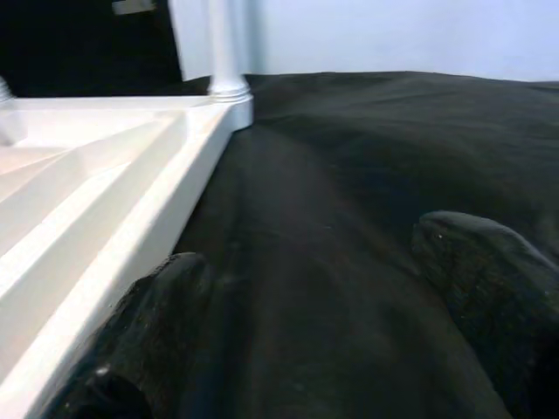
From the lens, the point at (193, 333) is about 8.4 centimetres away.
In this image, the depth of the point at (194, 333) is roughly 8.5 centimetres.
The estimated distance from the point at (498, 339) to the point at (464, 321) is 1.0 centimetres.
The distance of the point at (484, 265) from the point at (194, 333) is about 6.7 centimetres.
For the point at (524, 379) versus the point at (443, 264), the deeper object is the point at (443, 264).
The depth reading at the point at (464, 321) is 7.9 centimetres.
